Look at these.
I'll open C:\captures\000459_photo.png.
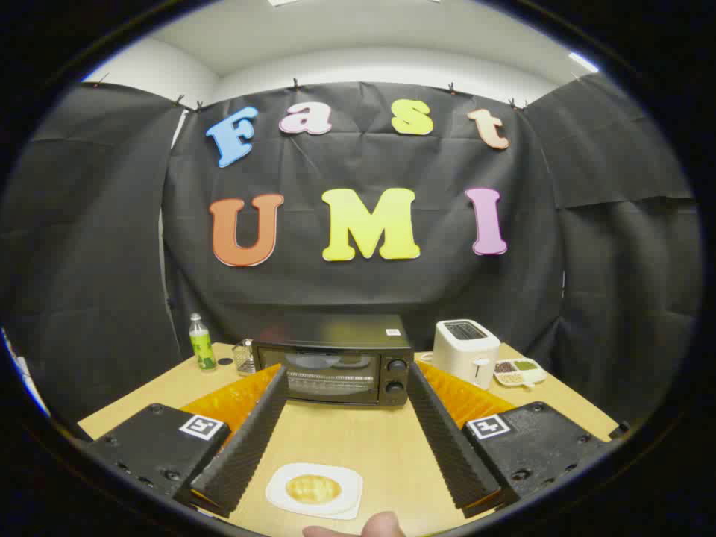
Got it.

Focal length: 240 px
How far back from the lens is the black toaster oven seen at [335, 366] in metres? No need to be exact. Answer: 0.44 m
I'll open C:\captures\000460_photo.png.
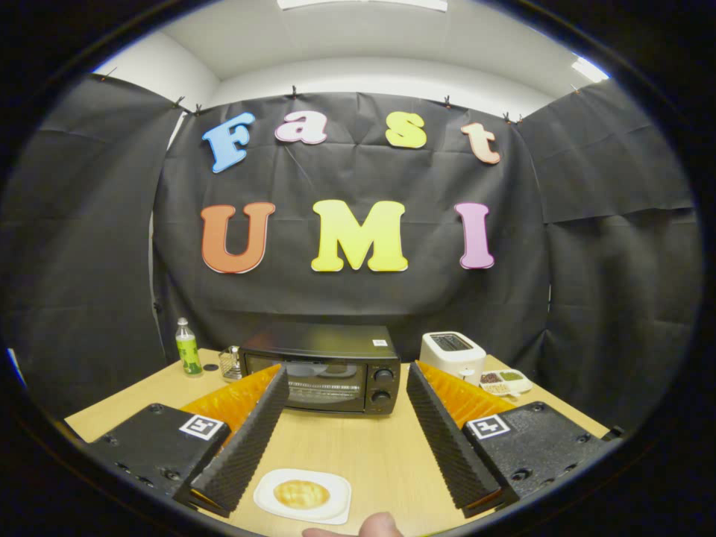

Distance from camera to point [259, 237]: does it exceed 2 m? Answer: No
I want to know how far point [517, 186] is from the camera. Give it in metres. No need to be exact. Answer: 0.90 m
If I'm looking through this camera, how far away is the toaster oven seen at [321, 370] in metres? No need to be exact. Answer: 0.41 m
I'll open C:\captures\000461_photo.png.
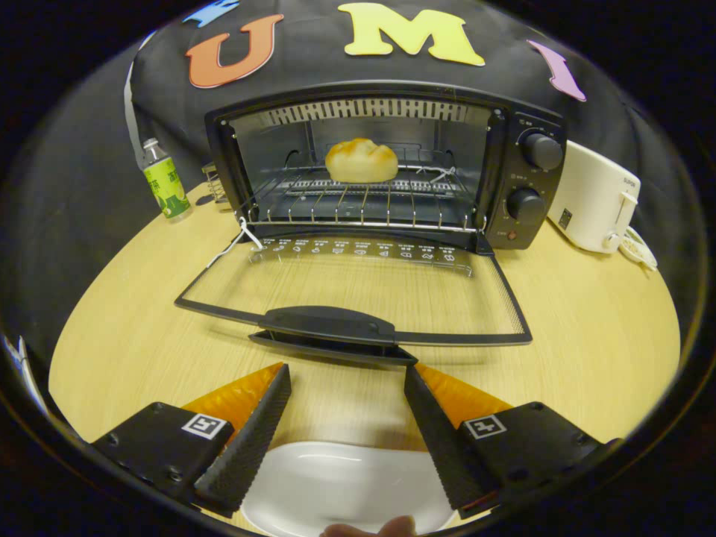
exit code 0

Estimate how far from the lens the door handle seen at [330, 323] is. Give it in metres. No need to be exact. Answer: 0.14 m
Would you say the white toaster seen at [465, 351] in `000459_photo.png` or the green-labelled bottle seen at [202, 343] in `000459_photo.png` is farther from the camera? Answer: The green-labelled bottle
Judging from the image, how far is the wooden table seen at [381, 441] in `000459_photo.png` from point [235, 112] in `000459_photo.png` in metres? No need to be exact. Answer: 1.52 m
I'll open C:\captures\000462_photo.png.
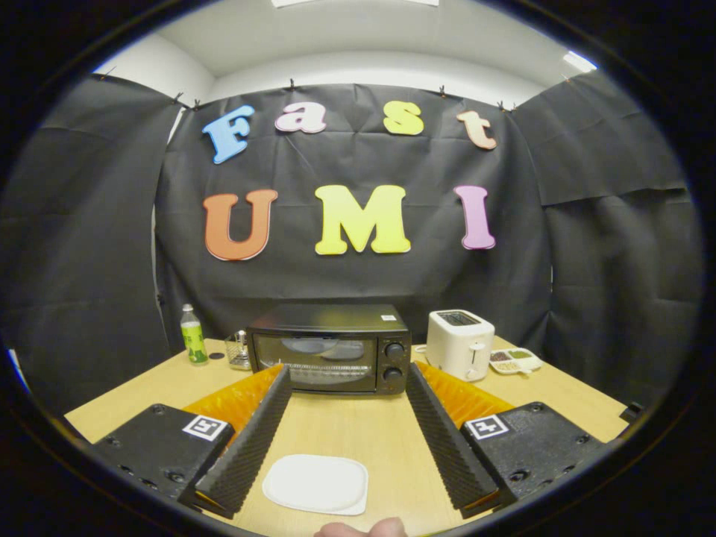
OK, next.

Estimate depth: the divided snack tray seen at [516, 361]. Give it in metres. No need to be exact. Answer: 0.52 m
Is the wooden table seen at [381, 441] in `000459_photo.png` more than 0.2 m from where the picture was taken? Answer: Yes
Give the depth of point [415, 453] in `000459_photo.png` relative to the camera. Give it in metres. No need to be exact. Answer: 0.29 m
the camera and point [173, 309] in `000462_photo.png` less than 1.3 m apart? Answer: Yes
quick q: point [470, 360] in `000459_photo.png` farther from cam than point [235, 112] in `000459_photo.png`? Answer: No
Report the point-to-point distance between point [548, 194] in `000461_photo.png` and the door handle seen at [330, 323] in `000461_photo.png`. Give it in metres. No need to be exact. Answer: 0.23 m
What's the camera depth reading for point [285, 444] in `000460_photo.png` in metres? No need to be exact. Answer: 0.33 m
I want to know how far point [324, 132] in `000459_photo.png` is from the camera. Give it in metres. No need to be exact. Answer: 0.87 m
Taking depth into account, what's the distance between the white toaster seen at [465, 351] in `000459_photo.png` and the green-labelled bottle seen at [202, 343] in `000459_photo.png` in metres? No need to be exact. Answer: 0.66 m
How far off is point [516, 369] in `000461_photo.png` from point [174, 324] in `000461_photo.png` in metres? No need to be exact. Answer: 0.31 m
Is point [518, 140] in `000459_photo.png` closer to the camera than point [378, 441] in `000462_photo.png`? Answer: No
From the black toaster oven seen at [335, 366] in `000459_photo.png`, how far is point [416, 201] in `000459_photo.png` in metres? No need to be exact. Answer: 0.72 m
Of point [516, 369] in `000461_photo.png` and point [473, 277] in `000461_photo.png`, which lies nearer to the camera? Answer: Point [516, 369] in `000461_photo.png`
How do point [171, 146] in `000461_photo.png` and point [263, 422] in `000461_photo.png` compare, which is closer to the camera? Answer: Point [263, 422] in `000461_photo.png`
